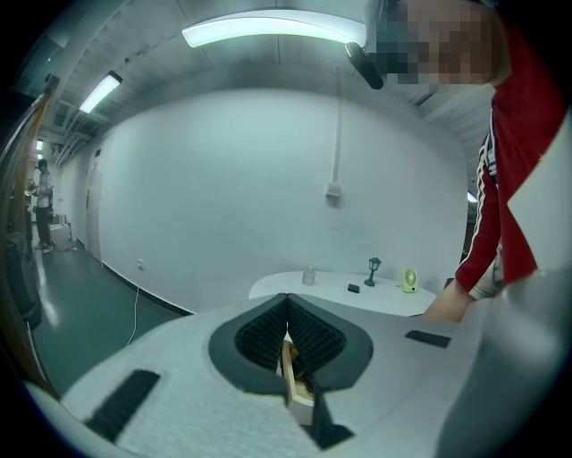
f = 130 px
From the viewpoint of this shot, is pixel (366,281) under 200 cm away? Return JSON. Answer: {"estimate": true}
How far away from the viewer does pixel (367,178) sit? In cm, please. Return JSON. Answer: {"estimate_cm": 90.0}
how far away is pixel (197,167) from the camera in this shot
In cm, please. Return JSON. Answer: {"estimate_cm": 91.5}
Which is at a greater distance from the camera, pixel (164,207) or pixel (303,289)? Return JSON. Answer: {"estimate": "pixel (164,207)"}
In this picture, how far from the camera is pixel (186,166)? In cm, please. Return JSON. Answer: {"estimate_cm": 91.5}
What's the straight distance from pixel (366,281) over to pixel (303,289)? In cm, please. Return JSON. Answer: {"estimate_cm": 46.6}
